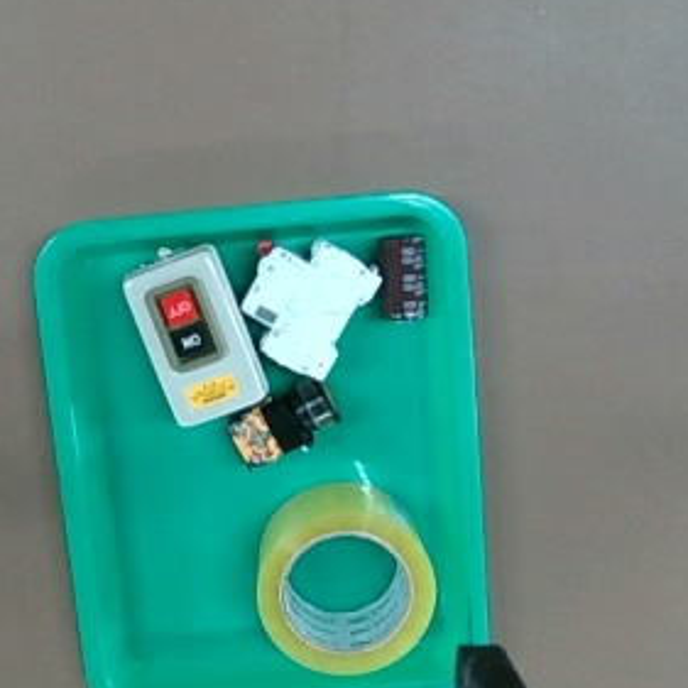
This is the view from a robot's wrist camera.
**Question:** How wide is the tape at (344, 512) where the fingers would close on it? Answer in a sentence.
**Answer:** To fit around the tape at (344, 512), the fingers should spread 10.9 cm.

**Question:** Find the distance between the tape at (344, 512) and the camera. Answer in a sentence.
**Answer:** The distance between the camera and the tape at (344, 512) comes out to 58.2 cm.

